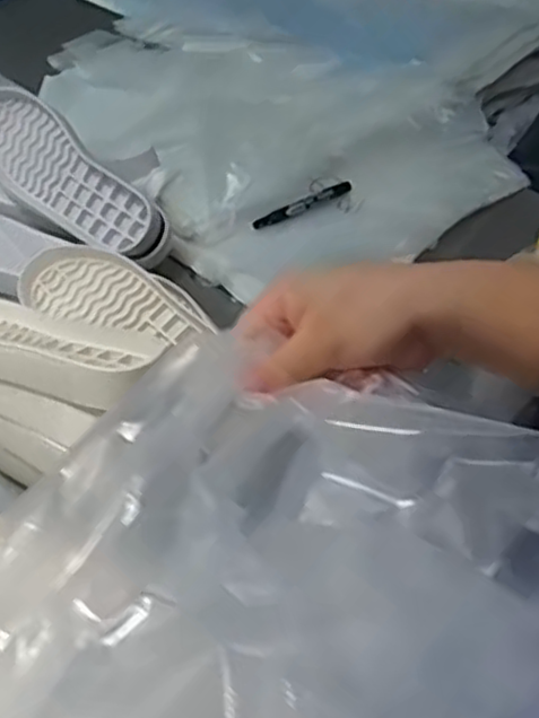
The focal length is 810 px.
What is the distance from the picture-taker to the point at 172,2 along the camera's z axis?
0.987m

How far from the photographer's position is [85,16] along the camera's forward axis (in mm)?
1044

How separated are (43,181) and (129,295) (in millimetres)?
205

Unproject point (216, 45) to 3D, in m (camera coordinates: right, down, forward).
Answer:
(-0.063, -0.376, 0.936)

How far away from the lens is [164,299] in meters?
0.677

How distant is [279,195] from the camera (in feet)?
2.646

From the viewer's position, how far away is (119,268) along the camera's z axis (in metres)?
0.714

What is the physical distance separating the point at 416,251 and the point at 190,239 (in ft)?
0.750

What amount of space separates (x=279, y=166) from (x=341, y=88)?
0.423 feet

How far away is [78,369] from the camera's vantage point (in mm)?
566

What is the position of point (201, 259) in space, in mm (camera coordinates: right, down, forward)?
(-69, -102, 814)

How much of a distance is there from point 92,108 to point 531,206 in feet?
1.672

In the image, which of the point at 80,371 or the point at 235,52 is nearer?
the point at 80,371

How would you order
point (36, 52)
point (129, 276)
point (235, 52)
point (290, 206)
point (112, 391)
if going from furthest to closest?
1. point (36, 52)
2. point (235, 52)
3. point (290, 206)
4. point (129, 276)
5. point (112, 391)

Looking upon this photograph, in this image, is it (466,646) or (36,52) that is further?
(36,52)

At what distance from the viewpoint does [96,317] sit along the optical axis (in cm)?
70.4

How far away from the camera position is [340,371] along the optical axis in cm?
43.4

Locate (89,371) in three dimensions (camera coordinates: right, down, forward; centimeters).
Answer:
(-12.6, 0.9, 56.5)

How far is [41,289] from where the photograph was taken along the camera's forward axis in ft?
2.403

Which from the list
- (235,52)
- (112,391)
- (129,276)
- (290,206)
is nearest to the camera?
(112,391)

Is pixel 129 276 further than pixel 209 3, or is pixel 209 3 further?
pixel 209 3

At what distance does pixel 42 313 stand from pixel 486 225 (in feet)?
1.415

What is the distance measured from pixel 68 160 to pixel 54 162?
0.064 feet
